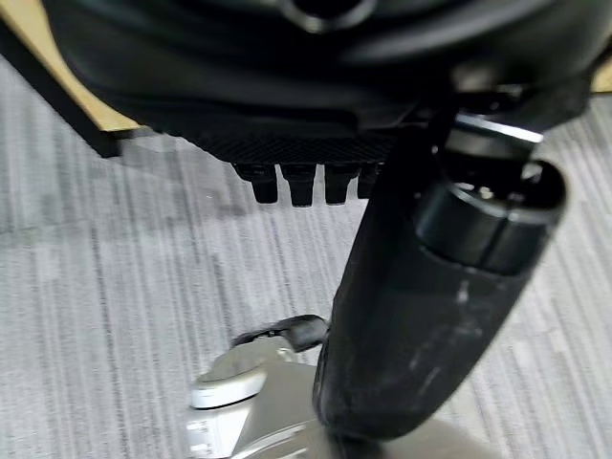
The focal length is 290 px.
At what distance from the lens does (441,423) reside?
0.117 metres

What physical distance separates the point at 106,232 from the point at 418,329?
2.250 feet

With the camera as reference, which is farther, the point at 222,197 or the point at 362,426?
the point at 222,197

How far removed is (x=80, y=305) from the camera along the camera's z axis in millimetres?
545

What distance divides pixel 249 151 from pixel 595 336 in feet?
3.359

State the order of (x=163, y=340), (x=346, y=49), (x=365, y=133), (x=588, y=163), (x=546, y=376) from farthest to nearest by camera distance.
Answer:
(x=588, y=163) → (x=546, y=376) → (x=163, y=340) → (x=365, y=133) → (x=346, y=49)

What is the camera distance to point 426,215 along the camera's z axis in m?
0.050

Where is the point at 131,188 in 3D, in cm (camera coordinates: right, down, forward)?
(-39.5, -11.3, 60.2)

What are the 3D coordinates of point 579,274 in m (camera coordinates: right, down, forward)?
(0.695, 0.085, 0.783)

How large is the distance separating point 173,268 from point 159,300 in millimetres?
67

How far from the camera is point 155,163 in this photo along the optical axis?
2.041 feet

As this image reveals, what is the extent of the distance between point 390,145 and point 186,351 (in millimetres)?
607

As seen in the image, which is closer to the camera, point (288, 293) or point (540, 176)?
point (540, 176)

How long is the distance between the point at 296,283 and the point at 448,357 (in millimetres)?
574

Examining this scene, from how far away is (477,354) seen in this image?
61mm

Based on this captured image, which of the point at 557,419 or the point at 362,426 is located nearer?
the point at 362,426

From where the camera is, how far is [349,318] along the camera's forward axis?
6.6cm

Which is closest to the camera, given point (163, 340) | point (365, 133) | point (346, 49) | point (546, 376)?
point (346, 49)

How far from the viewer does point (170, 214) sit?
0.606m

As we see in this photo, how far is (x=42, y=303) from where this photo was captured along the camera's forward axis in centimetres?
53.4

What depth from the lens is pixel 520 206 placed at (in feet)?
0.148

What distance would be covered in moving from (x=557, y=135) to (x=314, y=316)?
36.50 inches

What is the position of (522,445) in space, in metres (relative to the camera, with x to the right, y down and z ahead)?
(0.448, 0.450, 0.646)
